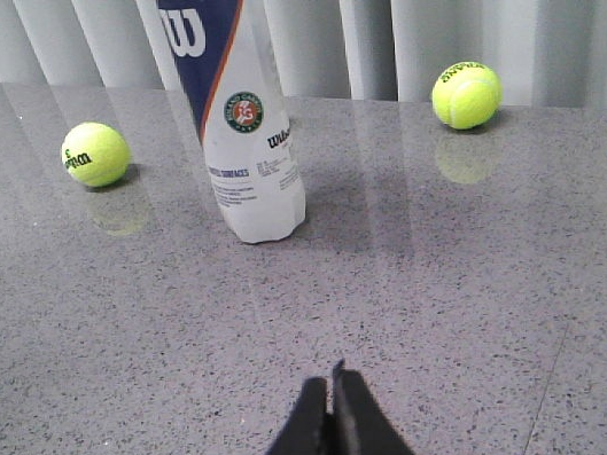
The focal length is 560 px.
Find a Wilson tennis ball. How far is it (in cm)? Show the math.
Pixel: (95, 154)
Edge pixels: (80, 180), (110, 127)
Size in pixels = √((110 − 80)² + (180 − 127)²) = 61 px
True size ≈ 6.4 cm
Distance = focal length × true size ÷ size in pixels = 560 × 6.4 ÷ 61 = 58.8 cm
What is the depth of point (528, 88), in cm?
60.2
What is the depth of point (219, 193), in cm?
43.6
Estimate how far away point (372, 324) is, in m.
0.359
